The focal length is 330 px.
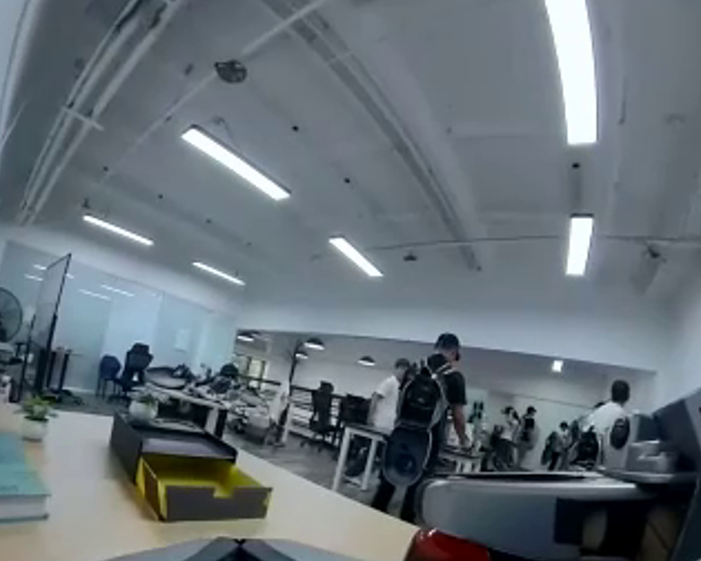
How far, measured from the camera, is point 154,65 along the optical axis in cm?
275.8

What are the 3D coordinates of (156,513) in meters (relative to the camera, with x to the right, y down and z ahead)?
(-0.254, 0.320, 0.335)

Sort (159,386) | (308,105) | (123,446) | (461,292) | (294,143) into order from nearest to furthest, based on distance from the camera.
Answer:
(123,446), (159,386), (308,105), (294,143), (461,292)

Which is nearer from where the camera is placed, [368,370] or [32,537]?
[32,537]

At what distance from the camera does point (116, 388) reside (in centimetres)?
431.8

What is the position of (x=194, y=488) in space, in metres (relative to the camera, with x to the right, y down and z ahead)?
(-0.203, 0.286, 0.367)

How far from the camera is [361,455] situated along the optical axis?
14.000ft

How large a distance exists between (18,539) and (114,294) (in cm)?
563.3

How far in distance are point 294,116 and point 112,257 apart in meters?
3.730

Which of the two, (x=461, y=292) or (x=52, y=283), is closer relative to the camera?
(x=52, y=283)

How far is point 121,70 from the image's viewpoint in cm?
190.6

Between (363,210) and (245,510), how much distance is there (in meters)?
4.796

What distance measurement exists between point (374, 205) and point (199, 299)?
333.5 centimetres

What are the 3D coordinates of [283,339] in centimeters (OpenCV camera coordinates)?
(-112.4, 100.1, 569.4)

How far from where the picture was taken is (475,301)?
562.7 cm

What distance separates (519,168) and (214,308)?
16.269 ft

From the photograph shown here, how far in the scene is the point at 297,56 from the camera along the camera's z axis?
282.4 centimetres

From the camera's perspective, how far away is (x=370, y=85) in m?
2.800

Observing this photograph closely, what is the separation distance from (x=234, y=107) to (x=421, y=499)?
13.005 ft

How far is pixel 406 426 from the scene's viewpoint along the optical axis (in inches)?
101.96

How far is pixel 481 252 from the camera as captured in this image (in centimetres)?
536.3

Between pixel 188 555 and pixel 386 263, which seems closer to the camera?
pixel 188 555

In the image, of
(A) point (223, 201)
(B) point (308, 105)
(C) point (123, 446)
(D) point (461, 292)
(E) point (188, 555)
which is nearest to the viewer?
(E) point (188, 555)
